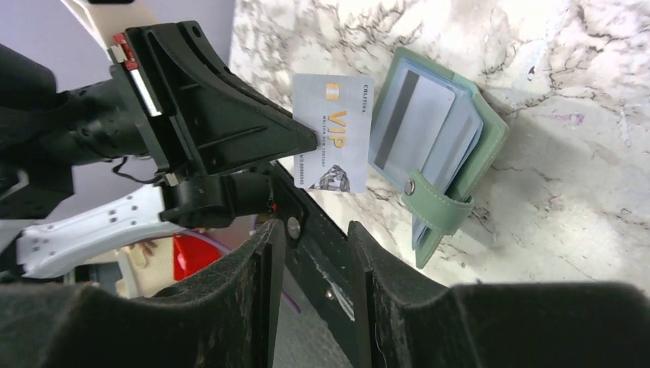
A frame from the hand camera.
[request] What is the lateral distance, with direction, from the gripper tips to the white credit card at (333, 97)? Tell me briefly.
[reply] Roughly 1.0 centimeters right for the white credit card at (333, 97).
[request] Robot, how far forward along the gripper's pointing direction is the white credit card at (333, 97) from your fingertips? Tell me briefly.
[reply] Close to 10.4 centimeters.
